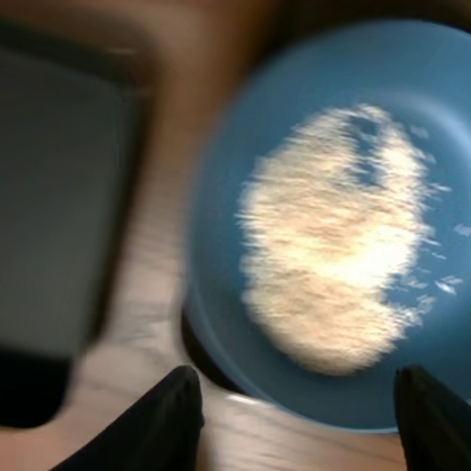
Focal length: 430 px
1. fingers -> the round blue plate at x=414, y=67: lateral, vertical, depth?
5.8 cm to the right, then 5.5 cm up, then 15.6 cm forward
